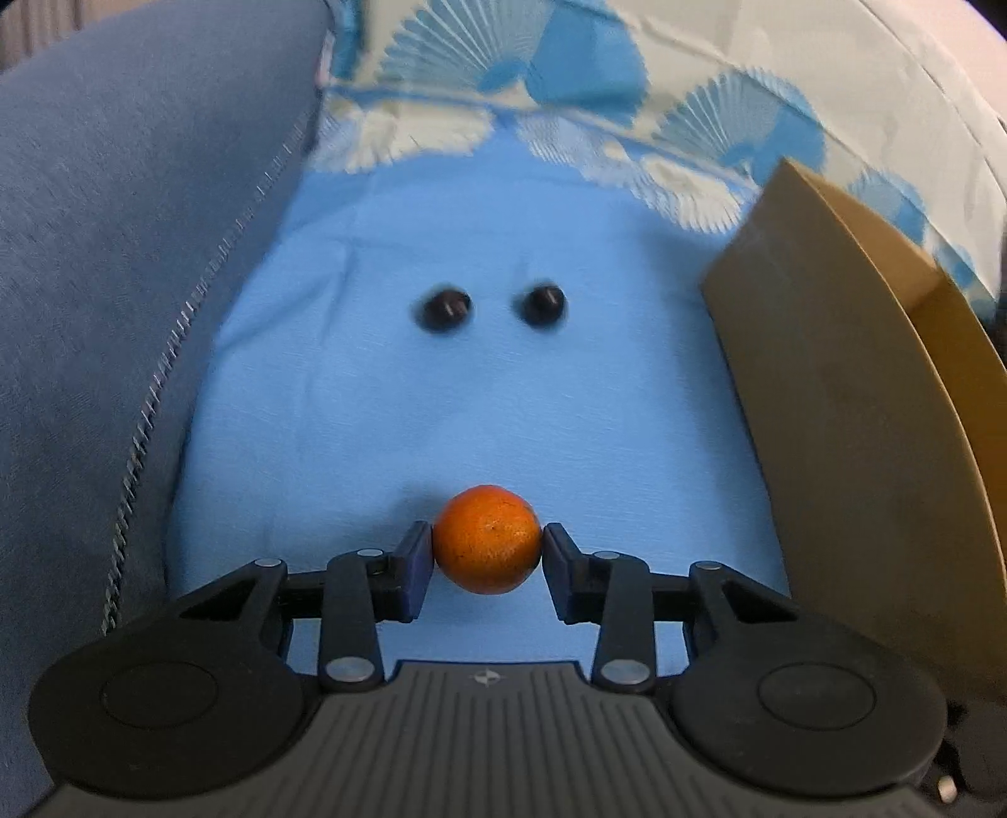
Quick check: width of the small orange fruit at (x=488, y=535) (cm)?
3.3 centimeters

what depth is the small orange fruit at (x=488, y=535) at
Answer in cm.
13.6 centimeters

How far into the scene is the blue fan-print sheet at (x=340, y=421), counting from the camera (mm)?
213 millimeters

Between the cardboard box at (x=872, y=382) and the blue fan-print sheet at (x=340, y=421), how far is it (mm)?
268 millimeters

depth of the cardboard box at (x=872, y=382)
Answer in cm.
18.0 centimeters

